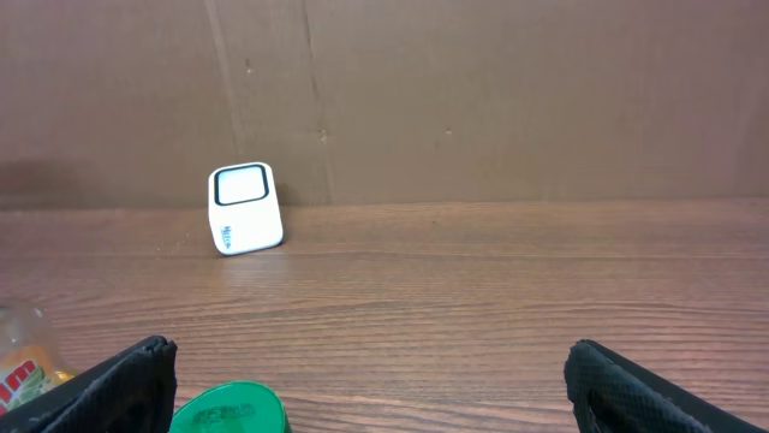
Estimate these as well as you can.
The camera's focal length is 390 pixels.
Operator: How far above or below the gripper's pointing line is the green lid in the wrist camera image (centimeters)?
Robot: 10.9 centimeters down
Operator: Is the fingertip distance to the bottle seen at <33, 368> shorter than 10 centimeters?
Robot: no
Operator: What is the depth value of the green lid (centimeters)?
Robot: 20.7 centimeters
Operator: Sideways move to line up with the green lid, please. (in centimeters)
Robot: 7.7 centimeters to the left
